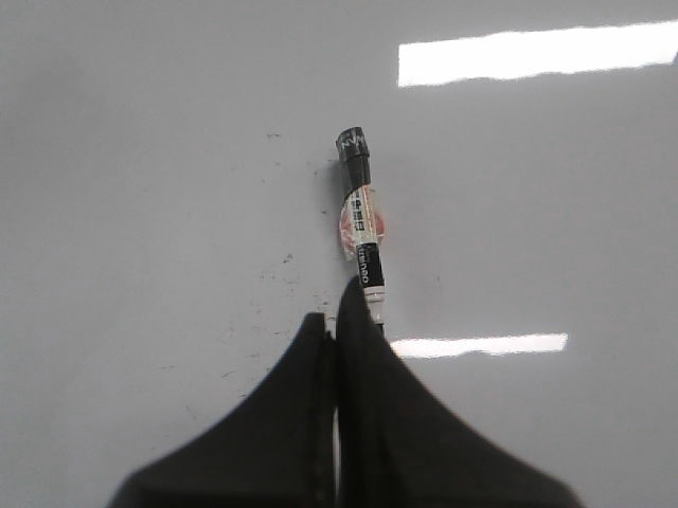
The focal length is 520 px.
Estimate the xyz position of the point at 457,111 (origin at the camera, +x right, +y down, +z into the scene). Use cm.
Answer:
(8.4, -8.5, 37.2)

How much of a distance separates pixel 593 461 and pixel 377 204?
0.676 ft

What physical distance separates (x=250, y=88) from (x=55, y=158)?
0.150 m

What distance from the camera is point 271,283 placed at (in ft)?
1.142

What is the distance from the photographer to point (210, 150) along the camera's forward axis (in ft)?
1.233

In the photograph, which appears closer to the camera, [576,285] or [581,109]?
[576,285]

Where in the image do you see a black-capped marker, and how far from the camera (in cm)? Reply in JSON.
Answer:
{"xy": [361, 227], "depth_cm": 32.9}

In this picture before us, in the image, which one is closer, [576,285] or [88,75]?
[576,285]

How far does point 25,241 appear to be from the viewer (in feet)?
1.197

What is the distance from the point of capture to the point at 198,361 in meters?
0.337

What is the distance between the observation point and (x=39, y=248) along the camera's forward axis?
14.31 inches

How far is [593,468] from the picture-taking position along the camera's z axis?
0.313 m

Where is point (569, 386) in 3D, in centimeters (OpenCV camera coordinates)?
(14.2, 9.7, 32.5)

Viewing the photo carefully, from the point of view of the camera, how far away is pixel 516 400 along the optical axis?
324 mm

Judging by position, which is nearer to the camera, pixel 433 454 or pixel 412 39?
pixel 433 454

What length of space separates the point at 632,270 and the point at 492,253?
0.090 metres

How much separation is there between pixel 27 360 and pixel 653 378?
0.400 m

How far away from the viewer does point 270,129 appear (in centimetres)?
37.7
